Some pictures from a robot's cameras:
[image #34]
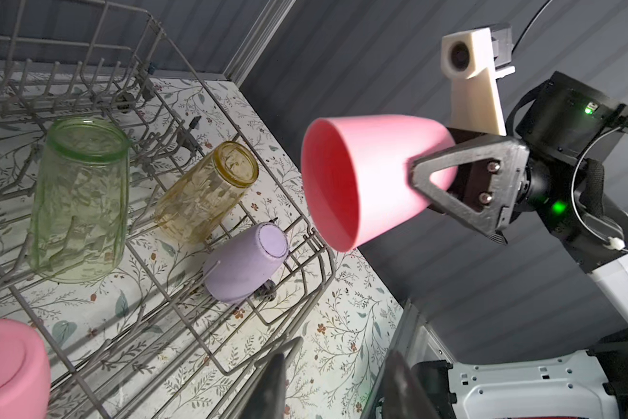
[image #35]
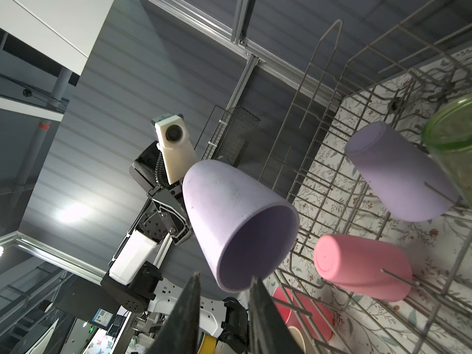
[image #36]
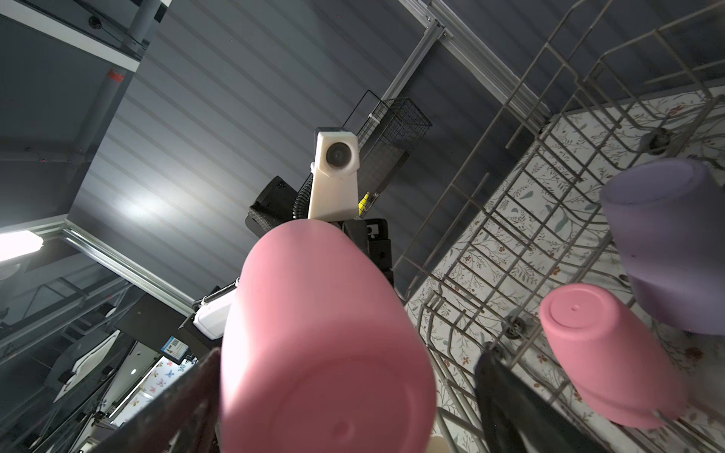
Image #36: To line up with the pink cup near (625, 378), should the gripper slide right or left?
Right
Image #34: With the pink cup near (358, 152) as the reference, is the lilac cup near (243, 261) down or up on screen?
Down
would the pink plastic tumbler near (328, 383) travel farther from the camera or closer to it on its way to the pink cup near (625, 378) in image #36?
Farther
